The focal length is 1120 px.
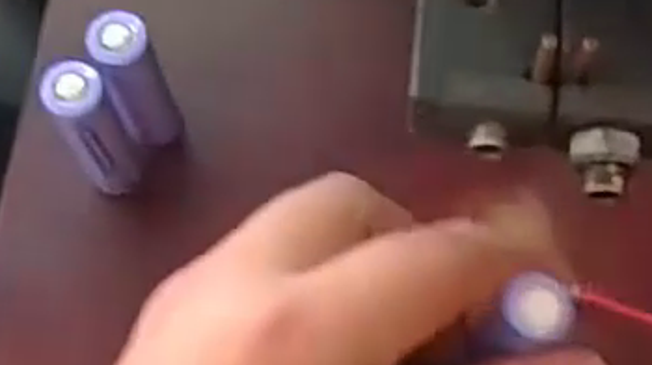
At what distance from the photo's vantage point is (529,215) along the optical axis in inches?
11.74

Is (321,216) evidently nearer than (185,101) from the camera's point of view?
Yes

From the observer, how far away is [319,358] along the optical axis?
8.17 inches

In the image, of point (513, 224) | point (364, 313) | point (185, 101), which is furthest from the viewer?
point (185, 101)

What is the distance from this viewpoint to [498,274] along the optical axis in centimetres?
23.1

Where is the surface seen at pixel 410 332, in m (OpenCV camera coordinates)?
(0.017, 0.029, 0.218)

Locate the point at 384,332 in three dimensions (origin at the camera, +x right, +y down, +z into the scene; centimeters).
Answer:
(1.1, 2.9, 21.5)

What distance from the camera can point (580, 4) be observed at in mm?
227

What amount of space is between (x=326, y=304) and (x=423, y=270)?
0.076ft

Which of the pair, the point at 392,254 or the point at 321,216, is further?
the point at 321,216

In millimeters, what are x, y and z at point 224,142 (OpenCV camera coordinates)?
(-33, -13, 363)

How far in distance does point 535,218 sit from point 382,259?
0.089 metres

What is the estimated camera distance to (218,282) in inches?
8.88

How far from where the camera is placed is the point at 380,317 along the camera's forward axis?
0.214 m

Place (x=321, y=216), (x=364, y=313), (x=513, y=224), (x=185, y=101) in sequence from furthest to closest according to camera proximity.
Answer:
(x=185, y=101) > (x=513, y=224) > (x=321, y=216) > (x=364, y=313)

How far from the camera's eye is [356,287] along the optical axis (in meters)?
0.214

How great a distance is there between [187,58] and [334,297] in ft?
0.544

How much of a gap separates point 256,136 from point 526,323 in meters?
0.155

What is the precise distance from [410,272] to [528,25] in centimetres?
5.6

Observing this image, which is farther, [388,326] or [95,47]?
[95,47]

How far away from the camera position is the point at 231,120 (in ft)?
1.197

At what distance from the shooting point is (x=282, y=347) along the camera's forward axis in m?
0.205
